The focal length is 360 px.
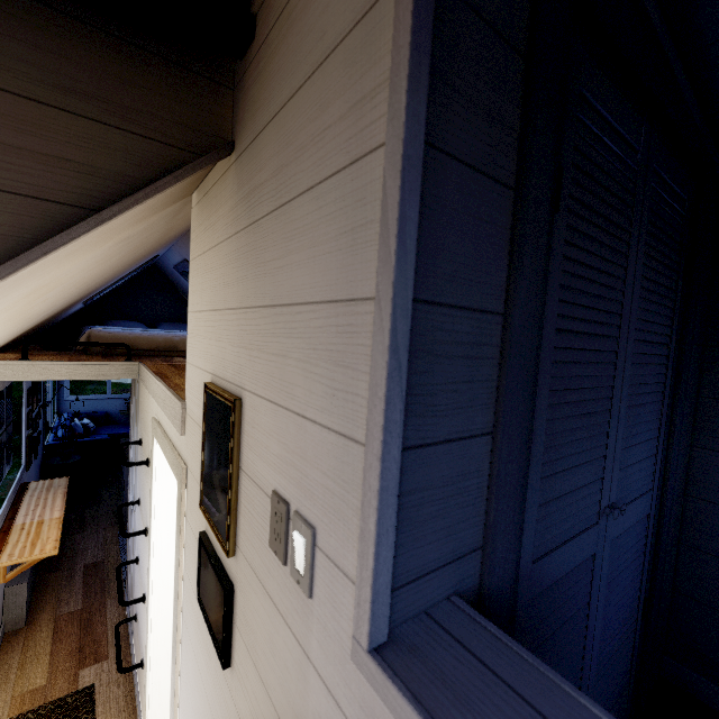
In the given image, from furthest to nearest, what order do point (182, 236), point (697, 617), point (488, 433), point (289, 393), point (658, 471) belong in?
point (182, 236)
point (697, 617)
point (658, 471)
point (289, 393)
point (488, 433)

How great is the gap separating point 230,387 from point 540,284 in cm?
86

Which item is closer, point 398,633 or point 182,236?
point 398,633

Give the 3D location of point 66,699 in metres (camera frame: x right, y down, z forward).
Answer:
(-2.33, 2.71, 2.87)

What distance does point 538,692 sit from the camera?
471 millimetres

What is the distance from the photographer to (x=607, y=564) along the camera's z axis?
1.10 m

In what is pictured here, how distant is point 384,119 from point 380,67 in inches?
3.3

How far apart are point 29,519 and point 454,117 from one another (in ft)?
16.1

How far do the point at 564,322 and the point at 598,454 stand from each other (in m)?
0.44

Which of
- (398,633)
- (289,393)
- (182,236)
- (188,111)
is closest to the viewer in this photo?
(398,633)

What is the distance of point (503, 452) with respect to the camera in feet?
2.19

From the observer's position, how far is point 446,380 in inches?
22.8

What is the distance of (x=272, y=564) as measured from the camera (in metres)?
0.81

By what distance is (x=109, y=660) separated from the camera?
322 cm

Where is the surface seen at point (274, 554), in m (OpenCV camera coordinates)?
(-0.19, 0.43, 0.80)

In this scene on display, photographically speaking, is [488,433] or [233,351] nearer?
[488,433]

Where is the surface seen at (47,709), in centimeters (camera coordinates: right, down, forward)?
(-241, 271, 278)

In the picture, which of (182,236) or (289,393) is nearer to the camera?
(289,393)

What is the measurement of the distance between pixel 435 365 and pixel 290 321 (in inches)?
13.3

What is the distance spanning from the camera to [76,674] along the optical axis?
3072 mm

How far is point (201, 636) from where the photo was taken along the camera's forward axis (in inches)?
51.5

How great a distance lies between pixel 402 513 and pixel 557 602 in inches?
27.7

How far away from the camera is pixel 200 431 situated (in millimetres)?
1366
